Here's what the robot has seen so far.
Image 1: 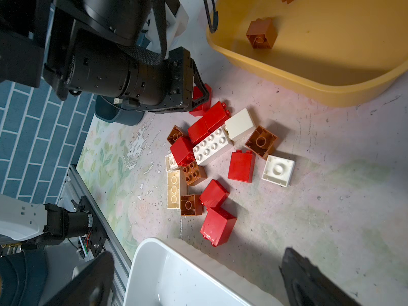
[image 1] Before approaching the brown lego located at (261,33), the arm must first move 9.5 centimeters to the right and 12.6 centimeters up.
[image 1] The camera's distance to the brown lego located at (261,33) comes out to 24.2 centimeters.
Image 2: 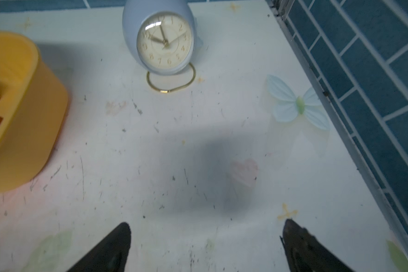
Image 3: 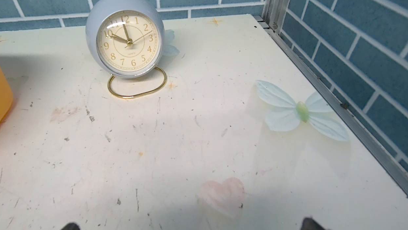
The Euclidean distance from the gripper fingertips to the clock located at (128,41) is 19.5 centimeters.
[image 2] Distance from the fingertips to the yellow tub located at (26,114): 19.2 centimeters.
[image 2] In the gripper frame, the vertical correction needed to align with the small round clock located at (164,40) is 10.2 centimeters up.
